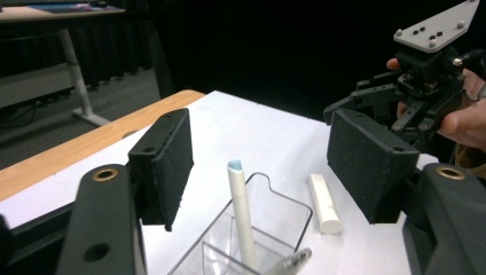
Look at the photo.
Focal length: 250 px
> How far is the short white tube seen at (323, 203) from where the picture was taken (meters)? Answer in JSON.
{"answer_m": 0.315}
